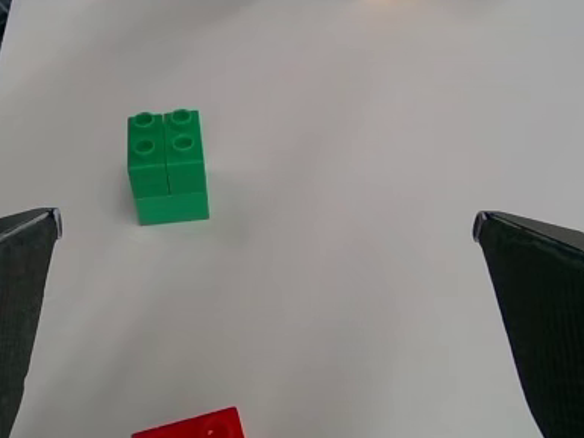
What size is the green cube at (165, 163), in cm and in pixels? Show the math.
Real span ~ 4.5 cm
Opposite edges: (161, 114), (171, 221)
Span in the image = sqrt((171 - 161)**2 + (221 - 114)**2) = 107 px
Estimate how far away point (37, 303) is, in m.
0.090
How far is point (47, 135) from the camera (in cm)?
29.7
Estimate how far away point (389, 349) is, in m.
0.210
